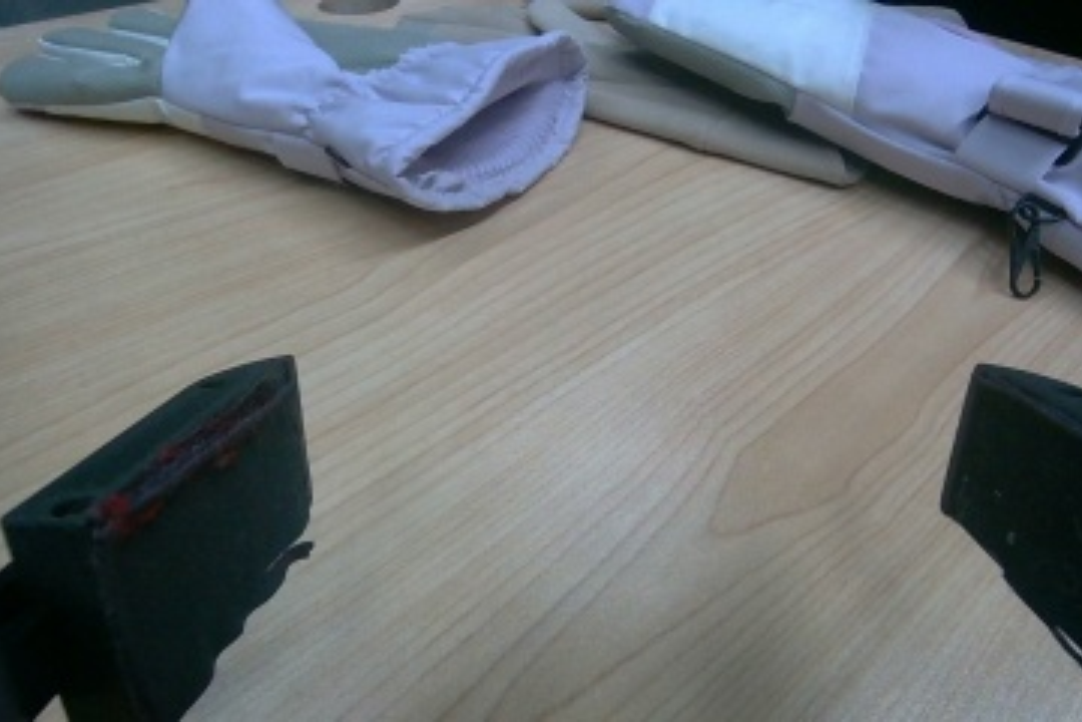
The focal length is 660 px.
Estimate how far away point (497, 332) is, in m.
0.18
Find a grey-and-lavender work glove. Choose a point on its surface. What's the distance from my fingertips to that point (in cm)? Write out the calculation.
Where the fingertips would meet: at (620, 404), depth ≈ 11.4 cm
Grey-and-lavender work glove: at (440, 127), depth ≈ 20.4 cm
Ahead = object depth − fingertip depth = 20.4 − 11.4 = 9.0 cm
Right of the fingertips ≈ -4.9 cm
Down from the fingertips ≈ -8.1 cm
Total distance = √(ahead² + right² + down²) = √(9.0² + (-4.9)² + (-8.1)²) = 13.1 cm
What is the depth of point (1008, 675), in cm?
11.9
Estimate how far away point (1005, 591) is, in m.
0.13
